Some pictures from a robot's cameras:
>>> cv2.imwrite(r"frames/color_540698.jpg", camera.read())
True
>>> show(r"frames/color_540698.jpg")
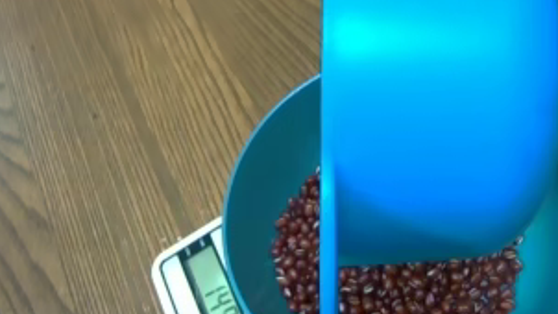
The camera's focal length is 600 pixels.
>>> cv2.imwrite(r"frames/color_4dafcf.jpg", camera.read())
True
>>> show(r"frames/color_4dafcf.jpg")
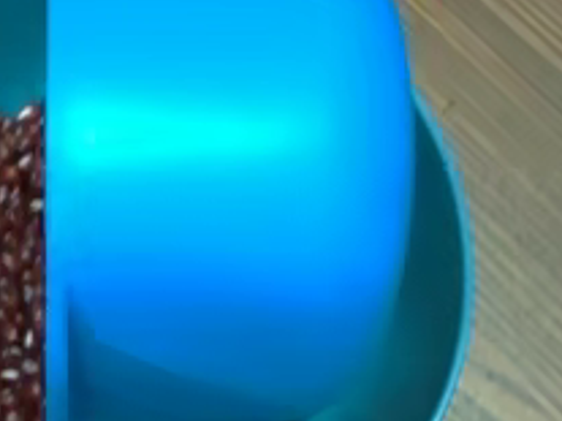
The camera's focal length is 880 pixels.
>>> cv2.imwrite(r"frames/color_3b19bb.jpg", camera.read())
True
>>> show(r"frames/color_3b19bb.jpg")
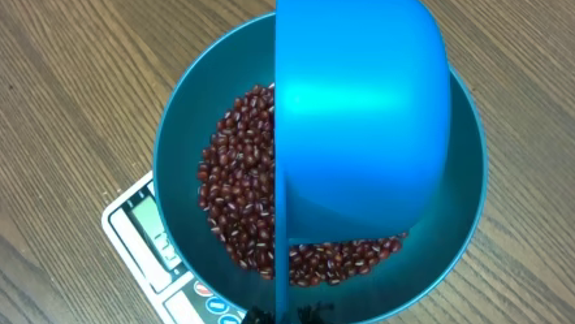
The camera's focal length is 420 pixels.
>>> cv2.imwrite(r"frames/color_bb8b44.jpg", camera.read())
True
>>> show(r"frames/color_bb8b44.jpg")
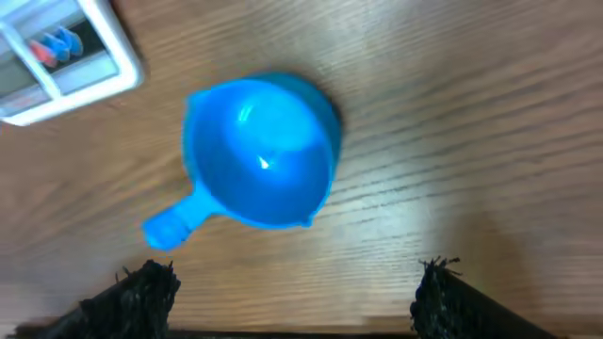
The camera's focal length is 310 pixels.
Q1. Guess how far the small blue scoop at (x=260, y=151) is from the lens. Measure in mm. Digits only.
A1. 207

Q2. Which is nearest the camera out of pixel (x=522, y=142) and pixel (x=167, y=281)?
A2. pixel (x=167, y=281)

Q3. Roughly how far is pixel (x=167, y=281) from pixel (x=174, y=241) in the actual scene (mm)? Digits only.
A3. 102

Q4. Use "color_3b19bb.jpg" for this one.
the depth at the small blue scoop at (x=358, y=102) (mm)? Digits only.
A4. 100

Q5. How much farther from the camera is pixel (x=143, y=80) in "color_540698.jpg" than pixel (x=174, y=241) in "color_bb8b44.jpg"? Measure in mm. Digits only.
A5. 291

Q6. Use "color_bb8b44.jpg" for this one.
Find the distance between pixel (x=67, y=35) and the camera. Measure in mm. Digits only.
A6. 199

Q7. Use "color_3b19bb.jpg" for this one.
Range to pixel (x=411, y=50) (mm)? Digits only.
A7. 104

